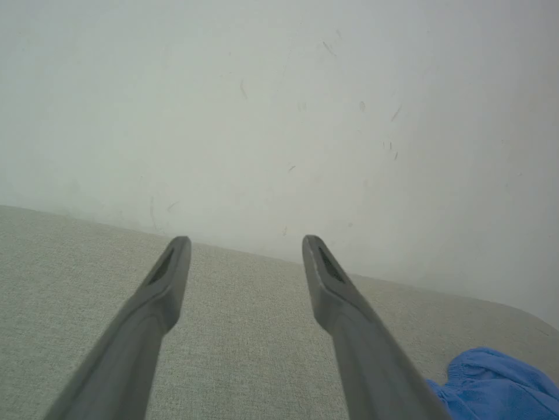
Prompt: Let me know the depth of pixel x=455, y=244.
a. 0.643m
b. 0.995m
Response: a

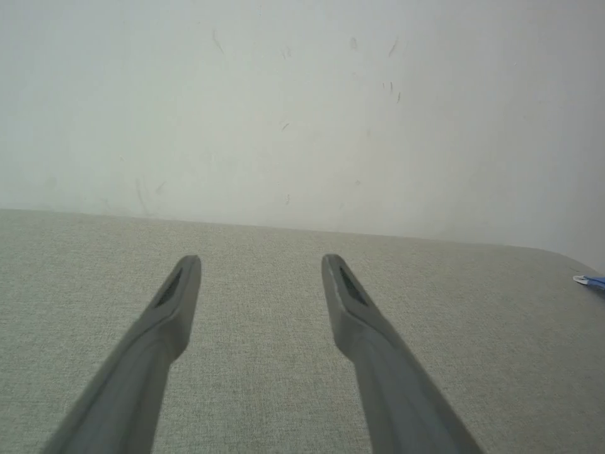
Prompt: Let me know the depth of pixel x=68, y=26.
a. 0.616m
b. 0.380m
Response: b

